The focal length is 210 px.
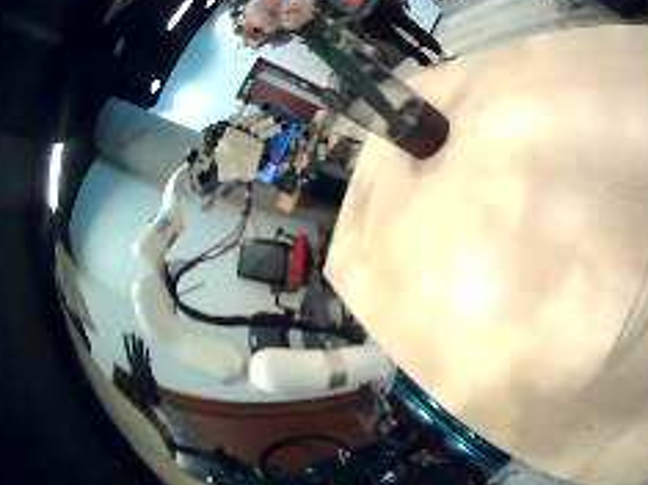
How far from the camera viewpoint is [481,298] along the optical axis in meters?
0.239

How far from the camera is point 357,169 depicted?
28.31 inches

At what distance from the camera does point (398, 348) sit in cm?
39.6

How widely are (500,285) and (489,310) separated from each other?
0.041 metres

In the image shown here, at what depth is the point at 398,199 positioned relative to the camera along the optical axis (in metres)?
0.463

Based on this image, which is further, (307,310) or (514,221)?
(307,310)

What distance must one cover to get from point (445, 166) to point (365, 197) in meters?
0.304

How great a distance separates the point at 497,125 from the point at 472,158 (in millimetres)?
77

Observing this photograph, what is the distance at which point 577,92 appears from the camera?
0.082 meters

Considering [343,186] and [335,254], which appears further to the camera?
[343,186]

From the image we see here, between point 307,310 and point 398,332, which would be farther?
point 307,310

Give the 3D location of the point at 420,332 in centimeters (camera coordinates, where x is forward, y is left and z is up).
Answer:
(34.6, -16.2, -17.3)

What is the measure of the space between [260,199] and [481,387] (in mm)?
2660

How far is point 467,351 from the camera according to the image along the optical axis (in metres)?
0.249

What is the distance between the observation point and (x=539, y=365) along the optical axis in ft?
0.471

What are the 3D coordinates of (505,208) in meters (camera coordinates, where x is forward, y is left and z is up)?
(0.211, -0.252, 0.043)

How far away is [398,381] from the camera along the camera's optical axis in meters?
0.445

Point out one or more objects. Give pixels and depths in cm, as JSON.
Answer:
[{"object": "vase", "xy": [395, 106], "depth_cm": 29.6}, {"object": "broad pale table", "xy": [555, 276], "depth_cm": 13.9}]
